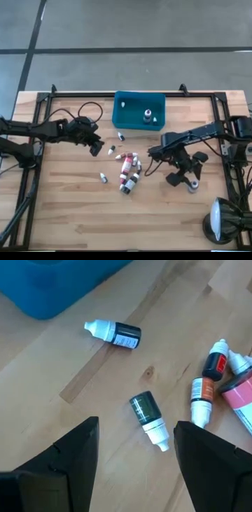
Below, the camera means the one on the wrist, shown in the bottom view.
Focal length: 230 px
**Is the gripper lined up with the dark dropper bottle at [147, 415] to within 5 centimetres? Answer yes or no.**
Yes

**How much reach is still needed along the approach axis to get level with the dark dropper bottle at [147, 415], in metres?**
0.063

